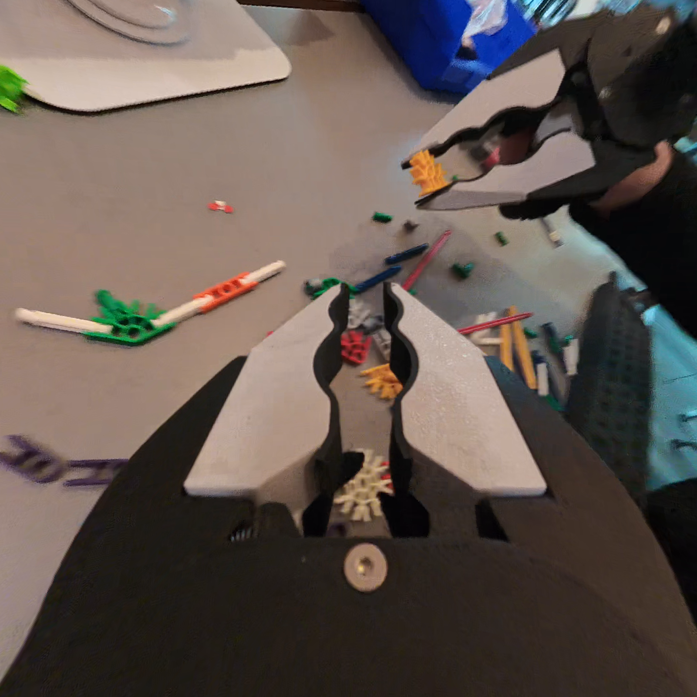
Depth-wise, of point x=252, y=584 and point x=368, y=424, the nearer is point x=252, y=584.
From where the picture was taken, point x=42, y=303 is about 173 mm away.
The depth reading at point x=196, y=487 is 67 mm.
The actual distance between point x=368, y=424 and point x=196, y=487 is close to 168 mm.
